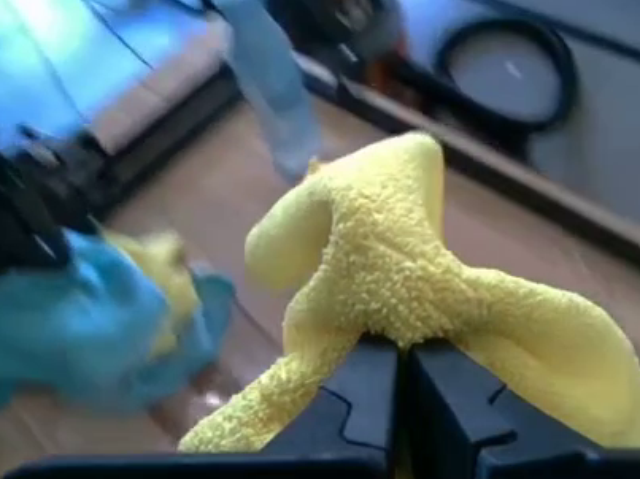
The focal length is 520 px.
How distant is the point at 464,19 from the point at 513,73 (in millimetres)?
339

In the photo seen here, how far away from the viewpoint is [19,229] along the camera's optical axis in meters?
0.41

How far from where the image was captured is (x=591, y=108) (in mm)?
1706

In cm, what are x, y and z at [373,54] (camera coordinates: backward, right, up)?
(-137.8, 14.6, 49.0)

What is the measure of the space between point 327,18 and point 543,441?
1393 millimetres

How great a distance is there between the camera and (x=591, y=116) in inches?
66.53

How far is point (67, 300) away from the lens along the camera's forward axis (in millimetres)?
483

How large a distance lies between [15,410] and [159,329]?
0.602 ft

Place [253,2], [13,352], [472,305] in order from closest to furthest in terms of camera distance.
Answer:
[472,305] < [253,2] < [13,352]

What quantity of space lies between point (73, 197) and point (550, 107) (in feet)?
5.24

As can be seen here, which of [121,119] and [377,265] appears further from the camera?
[121,119]

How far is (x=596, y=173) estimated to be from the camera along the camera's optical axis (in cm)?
156.9

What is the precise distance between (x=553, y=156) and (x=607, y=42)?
598 mm

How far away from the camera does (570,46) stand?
6.168 feet

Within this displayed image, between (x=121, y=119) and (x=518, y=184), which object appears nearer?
(x=518, y=184)

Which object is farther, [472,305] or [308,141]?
[308,141]

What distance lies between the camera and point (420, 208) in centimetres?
11.5

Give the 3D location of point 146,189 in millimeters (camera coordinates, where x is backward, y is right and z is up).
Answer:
(-666, -216, 62)

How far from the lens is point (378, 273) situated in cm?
10.5

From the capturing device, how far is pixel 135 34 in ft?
7.77

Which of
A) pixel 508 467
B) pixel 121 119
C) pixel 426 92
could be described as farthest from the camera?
pixel 426 92

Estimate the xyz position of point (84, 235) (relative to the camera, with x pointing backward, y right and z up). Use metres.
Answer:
(-0.612, -0.270, 0.004)

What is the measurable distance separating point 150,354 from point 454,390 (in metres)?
0.47
